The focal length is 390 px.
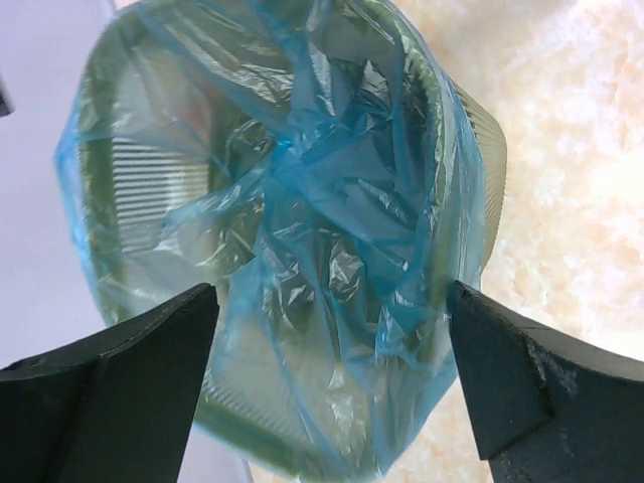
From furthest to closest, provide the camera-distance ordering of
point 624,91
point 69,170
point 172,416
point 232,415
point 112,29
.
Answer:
point 624,91
point 69,170
point 232,415
point 112,29
point 172,416

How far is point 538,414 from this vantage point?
0.268 ft

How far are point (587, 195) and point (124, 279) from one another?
1.325 ft

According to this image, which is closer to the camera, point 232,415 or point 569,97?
point 232,415

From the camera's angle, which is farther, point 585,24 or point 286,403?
point 585,24

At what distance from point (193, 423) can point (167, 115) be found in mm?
203

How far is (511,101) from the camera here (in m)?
0.383

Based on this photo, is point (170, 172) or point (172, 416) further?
point (170, 172)

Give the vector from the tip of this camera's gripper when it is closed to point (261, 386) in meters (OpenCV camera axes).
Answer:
(-0.043, 0.074, 0.102)

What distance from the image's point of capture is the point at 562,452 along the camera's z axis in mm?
74

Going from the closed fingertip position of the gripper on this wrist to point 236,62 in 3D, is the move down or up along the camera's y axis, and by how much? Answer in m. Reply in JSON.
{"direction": "up", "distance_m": 0.119}

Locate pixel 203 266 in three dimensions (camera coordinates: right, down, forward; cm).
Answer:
(-9.4, 1.8, 30.0)

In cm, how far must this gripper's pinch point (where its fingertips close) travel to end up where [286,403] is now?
12.2

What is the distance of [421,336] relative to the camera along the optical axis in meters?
0.144

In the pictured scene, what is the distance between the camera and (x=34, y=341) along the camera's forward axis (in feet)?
1.747

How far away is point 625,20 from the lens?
32.7 cm

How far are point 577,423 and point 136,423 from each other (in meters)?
0.091

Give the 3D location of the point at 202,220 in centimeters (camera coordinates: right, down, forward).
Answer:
(-9.6, -1.6, 30.3)

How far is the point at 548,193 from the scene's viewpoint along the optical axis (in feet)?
1.251

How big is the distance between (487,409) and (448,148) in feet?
0.271

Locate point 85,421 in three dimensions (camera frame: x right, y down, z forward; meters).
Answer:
(-0.044, 0.033, 0.071)

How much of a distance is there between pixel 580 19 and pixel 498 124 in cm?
10.5

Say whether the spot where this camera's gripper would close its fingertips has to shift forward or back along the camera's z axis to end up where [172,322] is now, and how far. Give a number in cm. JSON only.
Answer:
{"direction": "back", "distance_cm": 4.1}

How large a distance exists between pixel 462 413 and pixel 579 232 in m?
0.252

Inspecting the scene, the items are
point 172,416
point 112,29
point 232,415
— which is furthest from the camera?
point 232,415

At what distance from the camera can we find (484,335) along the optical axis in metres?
0.111

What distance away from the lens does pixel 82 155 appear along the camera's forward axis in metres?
0.262
